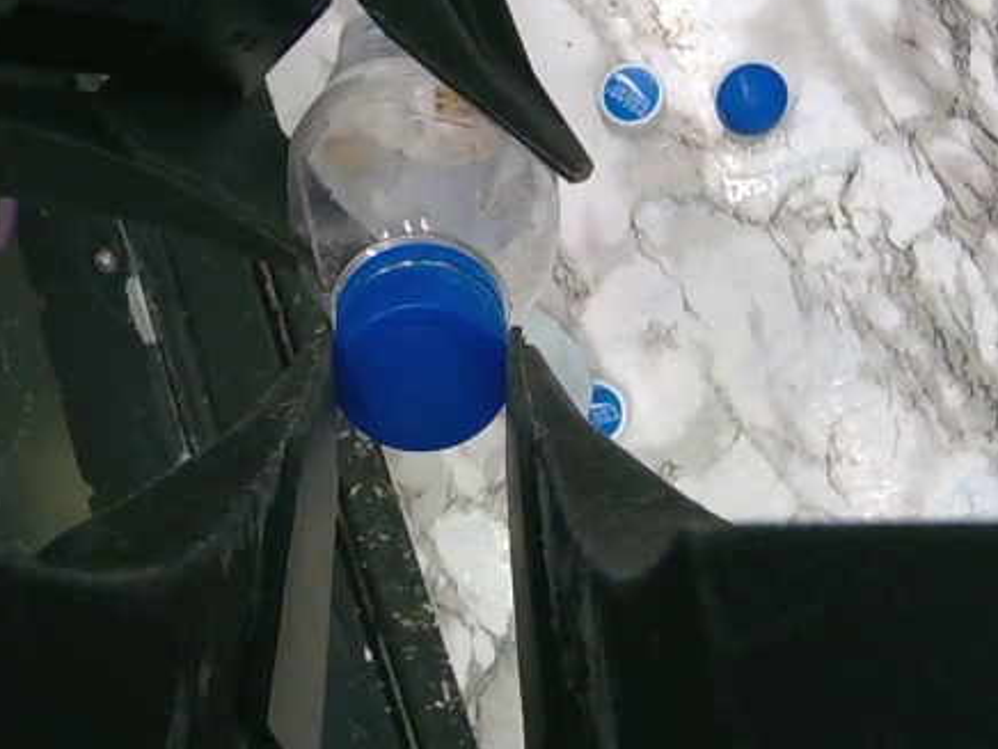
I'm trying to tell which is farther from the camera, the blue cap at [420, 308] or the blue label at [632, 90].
the blue label
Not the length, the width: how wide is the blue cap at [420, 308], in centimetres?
2.7 cm
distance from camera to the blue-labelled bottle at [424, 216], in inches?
6.7 in
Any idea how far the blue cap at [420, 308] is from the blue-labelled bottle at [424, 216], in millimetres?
35 mm
